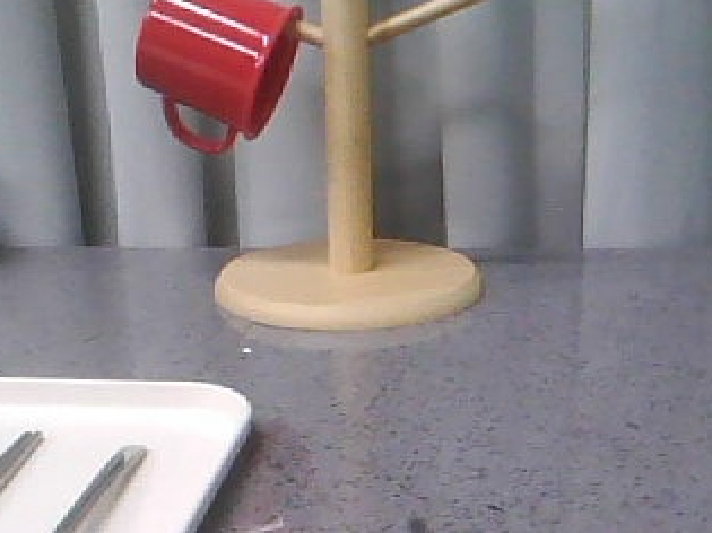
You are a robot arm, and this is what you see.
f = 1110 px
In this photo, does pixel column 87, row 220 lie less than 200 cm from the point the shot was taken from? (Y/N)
Y
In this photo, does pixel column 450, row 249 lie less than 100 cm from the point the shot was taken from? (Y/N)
Y
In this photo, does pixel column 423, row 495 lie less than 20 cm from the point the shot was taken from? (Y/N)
N
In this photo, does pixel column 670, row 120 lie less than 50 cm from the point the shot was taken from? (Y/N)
N
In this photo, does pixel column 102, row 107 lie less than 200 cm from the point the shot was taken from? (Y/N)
Y
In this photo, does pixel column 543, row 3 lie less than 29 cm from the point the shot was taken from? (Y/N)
N
